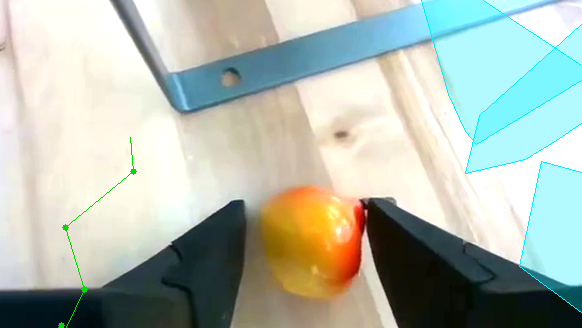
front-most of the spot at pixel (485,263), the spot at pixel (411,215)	spot at pixel (485,263)
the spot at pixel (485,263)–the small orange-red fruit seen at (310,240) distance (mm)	42
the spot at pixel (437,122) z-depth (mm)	126
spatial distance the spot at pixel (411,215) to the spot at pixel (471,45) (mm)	82
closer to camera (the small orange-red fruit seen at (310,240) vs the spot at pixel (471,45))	small orange-red fruit seen at (310,240)
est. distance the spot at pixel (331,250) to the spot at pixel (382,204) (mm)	20
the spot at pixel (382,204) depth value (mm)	102
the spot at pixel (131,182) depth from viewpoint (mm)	110
